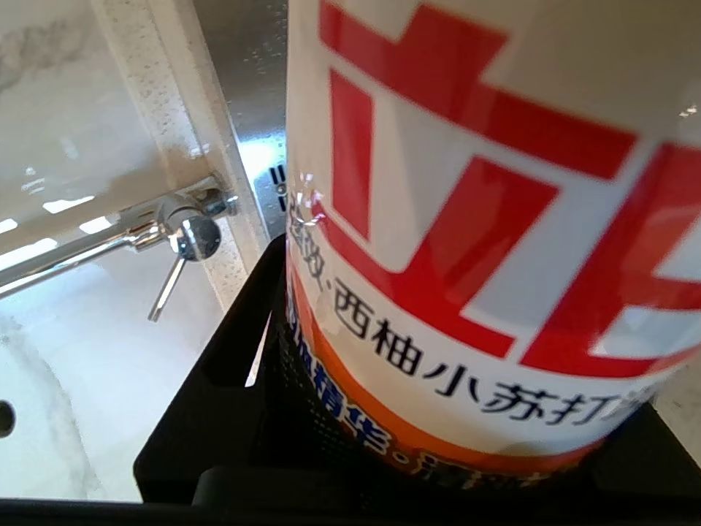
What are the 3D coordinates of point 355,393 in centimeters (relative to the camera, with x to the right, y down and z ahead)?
(0.1, 1.8, 6.4)

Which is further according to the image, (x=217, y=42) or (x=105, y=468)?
(x=105, y=468)

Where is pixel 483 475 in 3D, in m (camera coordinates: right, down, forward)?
(0.018, 0.029, 0.064)

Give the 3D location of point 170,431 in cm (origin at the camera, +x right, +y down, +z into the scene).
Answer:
(-2.7, 2.5, 7.1)

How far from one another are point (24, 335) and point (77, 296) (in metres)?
0.07

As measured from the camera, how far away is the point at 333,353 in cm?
6.4

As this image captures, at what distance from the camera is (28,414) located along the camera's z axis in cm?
56.1

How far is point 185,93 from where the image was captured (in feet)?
1.57

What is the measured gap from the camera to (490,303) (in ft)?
0.16

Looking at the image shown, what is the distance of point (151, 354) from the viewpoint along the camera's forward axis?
61.4 centimetres

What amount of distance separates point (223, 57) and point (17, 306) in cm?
34.8

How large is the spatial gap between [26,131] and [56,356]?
0.26 m

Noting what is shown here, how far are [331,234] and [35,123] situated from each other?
19.96 inches

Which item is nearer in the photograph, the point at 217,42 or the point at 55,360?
the point at 217,42

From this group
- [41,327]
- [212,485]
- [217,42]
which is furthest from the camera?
[41,327]

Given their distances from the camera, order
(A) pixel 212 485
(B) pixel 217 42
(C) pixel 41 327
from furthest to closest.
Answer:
(C) pixel 41 327
(B) pixel 217 42
(A) pixel 212 485

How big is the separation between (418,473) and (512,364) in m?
0.02

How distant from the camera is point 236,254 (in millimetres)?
599

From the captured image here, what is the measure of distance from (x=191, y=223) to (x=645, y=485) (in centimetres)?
43.0

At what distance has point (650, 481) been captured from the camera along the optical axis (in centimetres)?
6.8

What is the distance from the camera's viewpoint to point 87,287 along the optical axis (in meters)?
0.54

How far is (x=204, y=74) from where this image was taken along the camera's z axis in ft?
1.39
